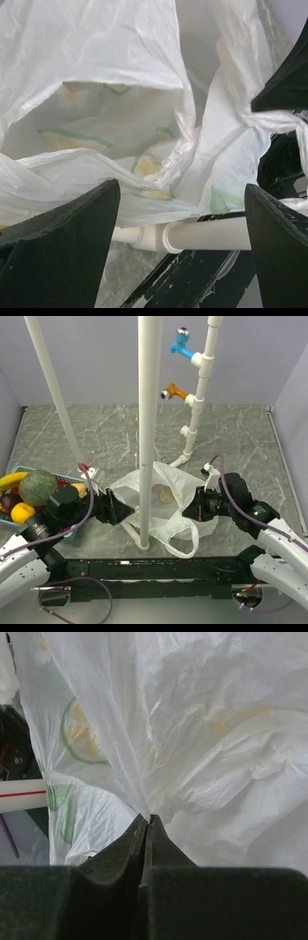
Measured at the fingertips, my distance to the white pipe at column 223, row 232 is 103 mm.
